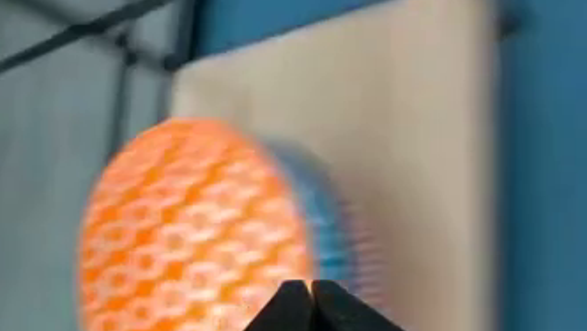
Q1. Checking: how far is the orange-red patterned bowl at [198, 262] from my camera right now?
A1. About 18.6 cm.

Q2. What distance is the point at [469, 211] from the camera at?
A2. About 23.2 cm.

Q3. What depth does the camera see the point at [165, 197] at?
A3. About 19.9 cm.

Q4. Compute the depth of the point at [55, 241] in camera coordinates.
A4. About 198.5 cm.

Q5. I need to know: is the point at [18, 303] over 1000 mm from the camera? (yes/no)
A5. Yes.

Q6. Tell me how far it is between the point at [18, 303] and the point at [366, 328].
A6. About 230.5 cm.

